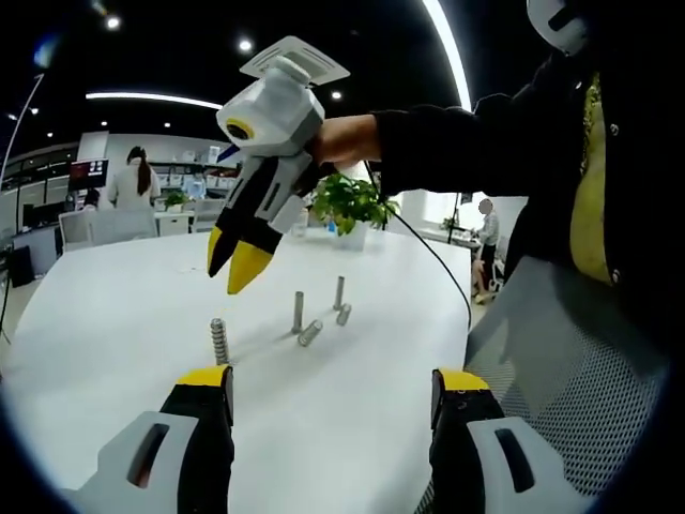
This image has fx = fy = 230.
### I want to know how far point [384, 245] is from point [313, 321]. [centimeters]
About 95.1 centimeters, straight-line.

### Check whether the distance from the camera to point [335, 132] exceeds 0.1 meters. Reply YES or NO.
YES

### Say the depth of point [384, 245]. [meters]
Maybe 1.210 meters.

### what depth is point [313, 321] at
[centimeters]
It's 32.1 centimeters away.

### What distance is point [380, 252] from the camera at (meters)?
Roughly 0.997 meters from the viewpoint.

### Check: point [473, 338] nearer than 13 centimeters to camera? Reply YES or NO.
NO

